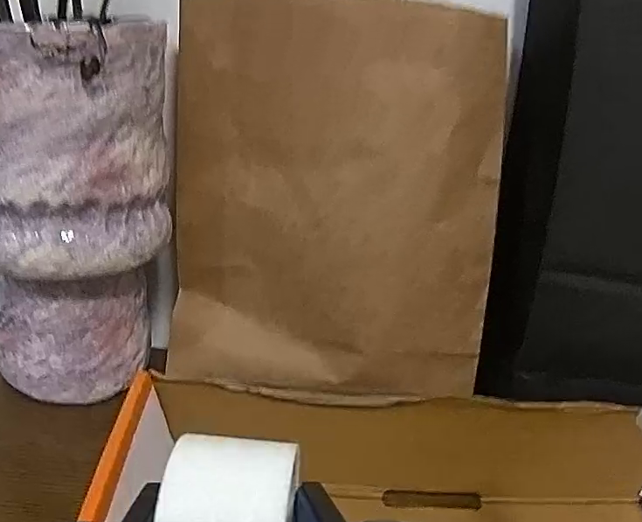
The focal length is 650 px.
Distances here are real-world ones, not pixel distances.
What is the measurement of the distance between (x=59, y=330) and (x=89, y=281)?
3.7cm

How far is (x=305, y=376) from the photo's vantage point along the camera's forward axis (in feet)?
1.382

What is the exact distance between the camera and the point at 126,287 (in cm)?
40.6

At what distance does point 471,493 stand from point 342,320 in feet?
0.445

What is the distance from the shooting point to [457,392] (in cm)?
42.6

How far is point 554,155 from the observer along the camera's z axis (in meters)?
0.356

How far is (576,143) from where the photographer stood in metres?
0.344

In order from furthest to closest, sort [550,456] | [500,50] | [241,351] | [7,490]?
1. [241,351]
2. [500,50]
3. [550,456]
4. [7,490]

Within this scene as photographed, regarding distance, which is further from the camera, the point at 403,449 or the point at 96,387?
the point at 96,387

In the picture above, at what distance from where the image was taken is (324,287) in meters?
0.414

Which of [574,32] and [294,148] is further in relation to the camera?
[294,148]

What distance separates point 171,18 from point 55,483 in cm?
31.3

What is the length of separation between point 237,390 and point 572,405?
7.26 inches

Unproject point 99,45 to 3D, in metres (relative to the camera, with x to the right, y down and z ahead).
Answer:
(-0.113, -0.116, 0.319)

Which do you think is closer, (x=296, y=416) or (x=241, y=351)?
(x=296, y=416)

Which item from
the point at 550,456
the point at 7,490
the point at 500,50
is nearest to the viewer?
the point at 7,490

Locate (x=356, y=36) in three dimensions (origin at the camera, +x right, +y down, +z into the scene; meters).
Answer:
(0.024, -0.136, 0.380)

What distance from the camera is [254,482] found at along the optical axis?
12.2cm

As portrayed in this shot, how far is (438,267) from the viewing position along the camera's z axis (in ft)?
1.340

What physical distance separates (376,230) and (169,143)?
0.485 ft

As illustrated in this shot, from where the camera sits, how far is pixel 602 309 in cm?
37.2

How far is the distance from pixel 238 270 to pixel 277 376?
74mm

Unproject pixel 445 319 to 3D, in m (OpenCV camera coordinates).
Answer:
(0.081, 0.037, 0.417)
